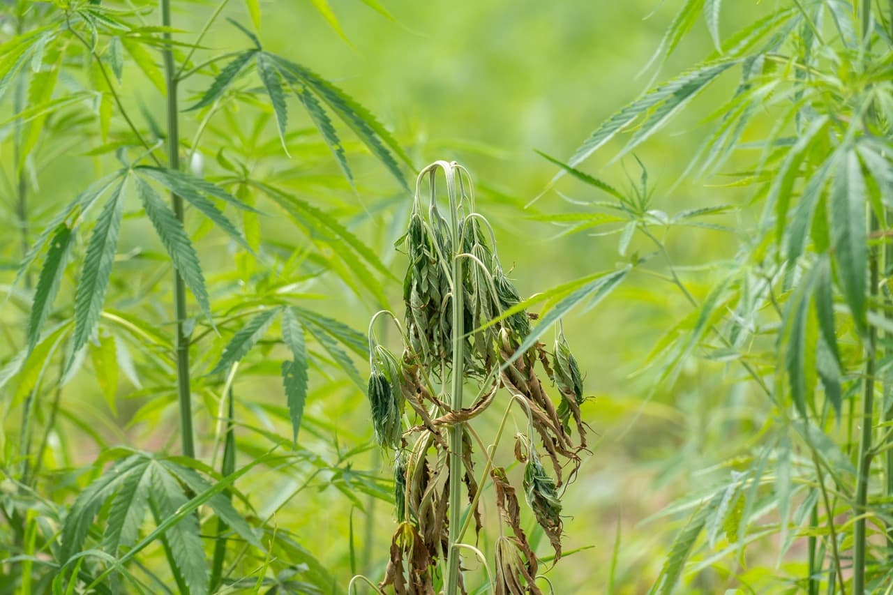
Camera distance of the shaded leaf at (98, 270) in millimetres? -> 849
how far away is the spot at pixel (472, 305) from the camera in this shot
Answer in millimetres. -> 755
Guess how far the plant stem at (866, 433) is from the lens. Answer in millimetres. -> 816
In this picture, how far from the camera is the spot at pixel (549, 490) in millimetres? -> 727
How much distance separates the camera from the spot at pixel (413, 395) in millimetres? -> 755
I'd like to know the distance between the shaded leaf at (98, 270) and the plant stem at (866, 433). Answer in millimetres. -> 489
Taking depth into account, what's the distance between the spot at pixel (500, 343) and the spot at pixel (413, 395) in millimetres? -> 60
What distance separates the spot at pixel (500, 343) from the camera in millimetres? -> 736
